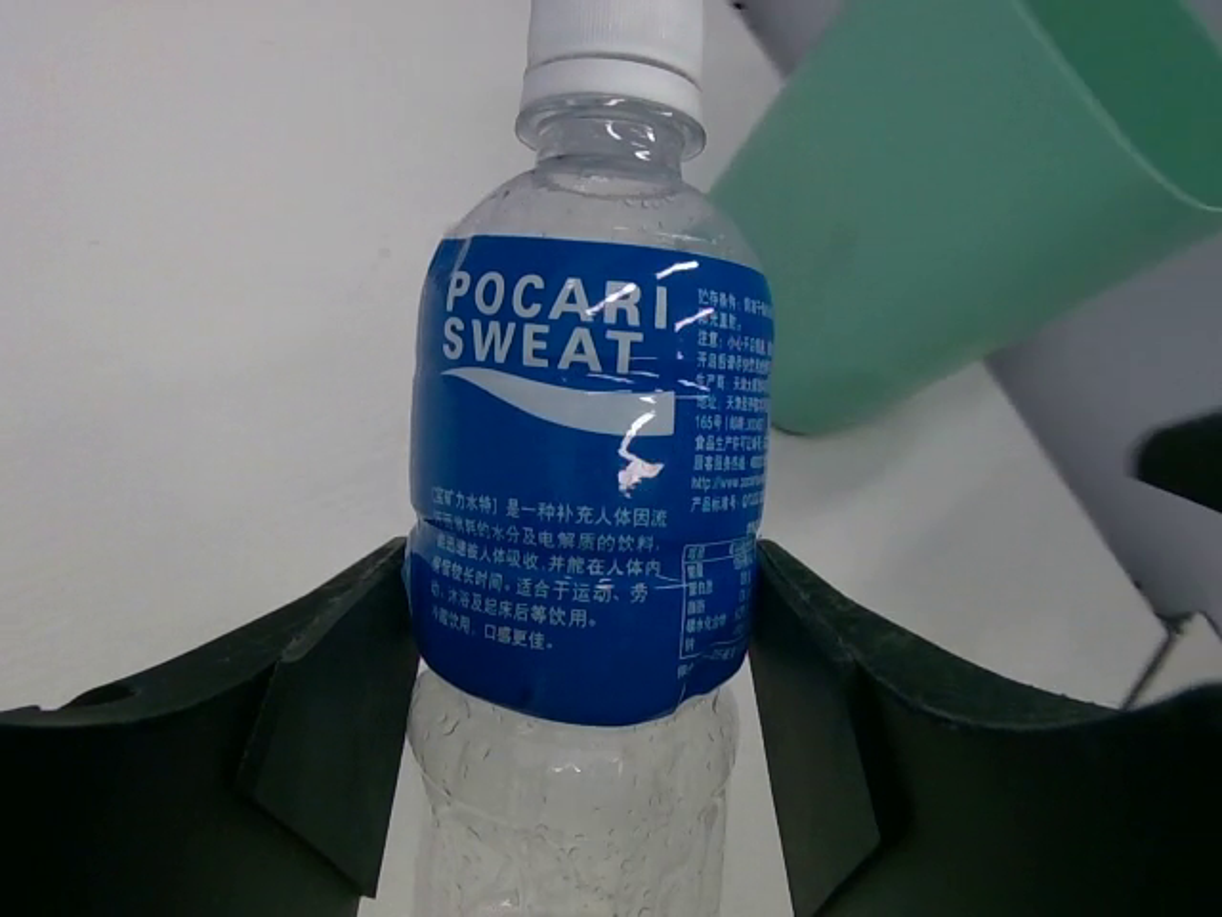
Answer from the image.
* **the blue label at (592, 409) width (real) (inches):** 2
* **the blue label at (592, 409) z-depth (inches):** 4
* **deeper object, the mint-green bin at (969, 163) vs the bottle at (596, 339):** mint-green bin
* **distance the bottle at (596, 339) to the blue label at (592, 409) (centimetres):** 1
